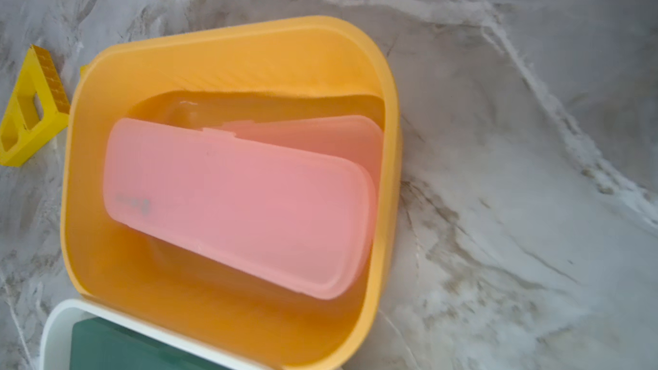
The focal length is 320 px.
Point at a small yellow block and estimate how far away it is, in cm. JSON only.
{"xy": [23, 133], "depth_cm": 35.8}
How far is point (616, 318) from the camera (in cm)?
15.7
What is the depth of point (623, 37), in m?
0.158
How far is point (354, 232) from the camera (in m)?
0.170
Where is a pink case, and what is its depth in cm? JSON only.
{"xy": [270, 209], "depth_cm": 18.2}
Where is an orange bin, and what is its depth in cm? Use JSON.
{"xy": [292, 68], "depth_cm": 18.8}
